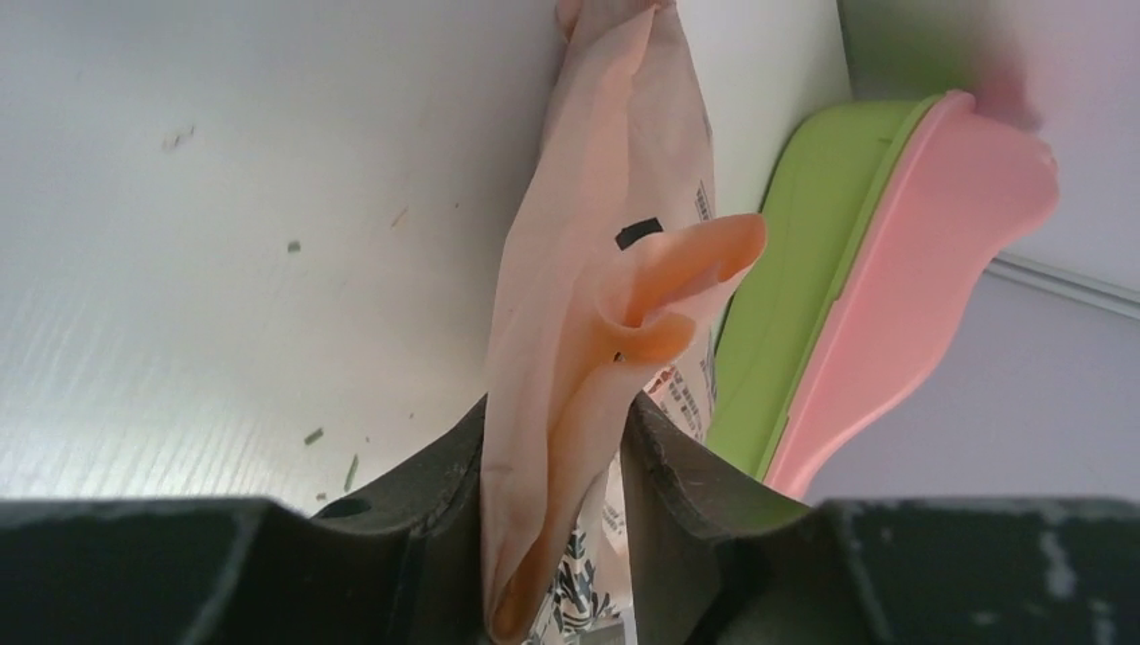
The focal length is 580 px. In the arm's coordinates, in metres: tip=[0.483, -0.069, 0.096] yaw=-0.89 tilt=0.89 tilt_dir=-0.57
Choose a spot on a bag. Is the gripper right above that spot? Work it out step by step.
Bag: pixel (619, 278)
Where the gripper would land: (379, 284)
Error right in the picture ≈ 0.005 m
Error up in the picture ≈ 0.037 m
Picture right, in the arm's axes = (cos(yaw), sin(yaw)) = (cos(-0.89), sin(-0.89)) = (0.629, -0.777)
Picture up, in the arm's axes = (-sin(yaw), cos(yaw)) = (0.777, 0.629)
Move = error right × picture right + error up × picture up = 0.005 × (0.629, -0.777) + 0.037 × (0.777, 0.629) = (0.032, 0.019) m
Goal = tip + move = (0.483, -0.069) + (0.032, 0.019) = (0.515, -0.050) m
Distance to move = √(0.032² + 0.019²) = 0.037 m
Lined up (within 0.02 m)? 0.037 ≥ 0.02, so no
